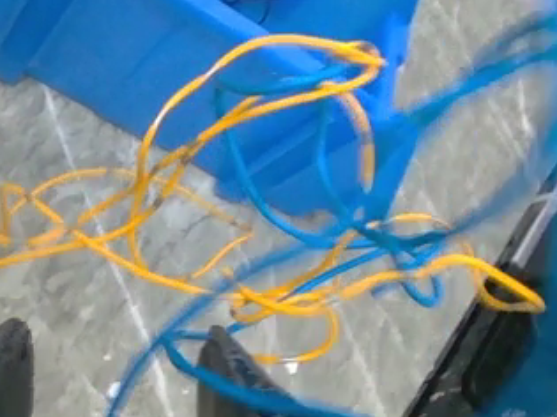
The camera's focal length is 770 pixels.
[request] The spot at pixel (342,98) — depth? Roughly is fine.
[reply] The depth is 0.34 meters.
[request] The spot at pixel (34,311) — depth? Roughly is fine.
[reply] The depth is 0.33 meters.
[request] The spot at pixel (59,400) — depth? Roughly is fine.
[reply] The depth is 0.33 meters.
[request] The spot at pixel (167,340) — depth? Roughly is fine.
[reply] The depth is 0.36 meters.
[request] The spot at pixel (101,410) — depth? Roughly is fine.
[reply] The depth is 0.34 meters.
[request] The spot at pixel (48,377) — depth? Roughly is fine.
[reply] The depth is 0.33 meters.
